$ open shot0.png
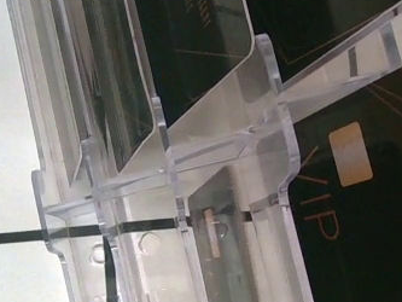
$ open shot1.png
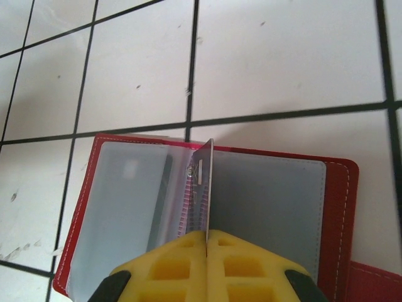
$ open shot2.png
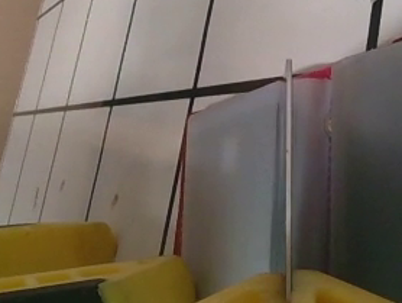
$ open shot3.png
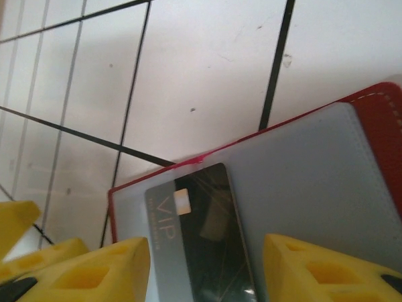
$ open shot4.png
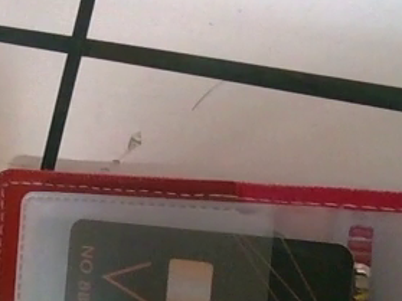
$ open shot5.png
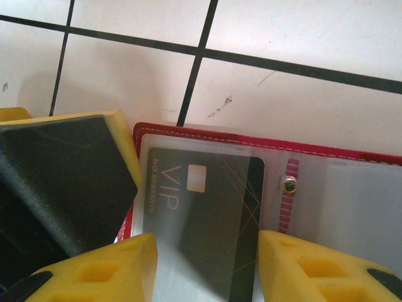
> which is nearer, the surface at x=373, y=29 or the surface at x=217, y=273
surface at x=373, y=29
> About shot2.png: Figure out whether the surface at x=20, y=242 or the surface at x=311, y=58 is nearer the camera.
surface at x=311, y=58
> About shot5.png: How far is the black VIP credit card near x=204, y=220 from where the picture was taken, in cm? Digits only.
10.6
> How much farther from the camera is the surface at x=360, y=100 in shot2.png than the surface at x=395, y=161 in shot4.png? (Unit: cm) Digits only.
2.3
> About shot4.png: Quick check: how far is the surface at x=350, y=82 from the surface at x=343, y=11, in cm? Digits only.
1.3
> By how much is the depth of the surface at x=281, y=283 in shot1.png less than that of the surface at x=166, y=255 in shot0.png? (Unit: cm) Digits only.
12.1
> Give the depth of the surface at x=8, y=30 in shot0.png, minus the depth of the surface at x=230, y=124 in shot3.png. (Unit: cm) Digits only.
7.7
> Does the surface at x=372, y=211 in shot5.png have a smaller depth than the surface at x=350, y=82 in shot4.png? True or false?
True
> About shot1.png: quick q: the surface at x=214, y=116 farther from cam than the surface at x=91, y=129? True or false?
False
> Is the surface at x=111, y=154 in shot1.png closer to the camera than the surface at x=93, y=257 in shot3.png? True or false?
False
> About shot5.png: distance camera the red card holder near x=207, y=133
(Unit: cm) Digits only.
10.7
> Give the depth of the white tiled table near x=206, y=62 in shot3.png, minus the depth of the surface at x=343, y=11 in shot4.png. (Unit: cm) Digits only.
2.4
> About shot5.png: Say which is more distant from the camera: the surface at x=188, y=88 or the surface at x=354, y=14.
surface at x=188, y=88
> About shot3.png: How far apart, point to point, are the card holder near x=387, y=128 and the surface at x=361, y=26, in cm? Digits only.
3.8
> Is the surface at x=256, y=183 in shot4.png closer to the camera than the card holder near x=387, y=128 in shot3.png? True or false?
False
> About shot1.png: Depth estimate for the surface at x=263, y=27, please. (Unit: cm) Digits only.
14.1
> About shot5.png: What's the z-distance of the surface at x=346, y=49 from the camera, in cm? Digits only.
8.7
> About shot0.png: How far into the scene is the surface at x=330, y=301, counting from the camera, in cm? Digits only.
9.8
